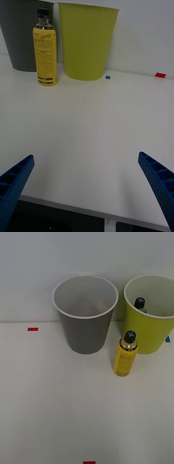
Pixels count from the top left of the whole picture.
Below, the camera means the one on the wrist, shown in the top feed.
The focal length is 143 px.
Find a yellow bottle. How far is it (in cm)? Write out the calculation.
Pixel: (45, 50)
Opposite edges: (34, 48), (56, 46)
Size in pixels = √((56 - 34)² + (48 - 46)²) = 22 px
Actual size ≈ 6.5 cm
Distance = focal length · actual size / size in pixels = 143 · 6.5 / 22 = 42.2 cm
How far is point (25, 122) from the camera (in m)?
0.309
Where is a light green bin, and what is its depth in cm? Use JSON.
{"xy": [87, 40], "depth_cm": 44.4}
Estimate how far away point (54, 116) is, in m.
0.336
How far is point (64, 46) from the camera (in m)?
0.495
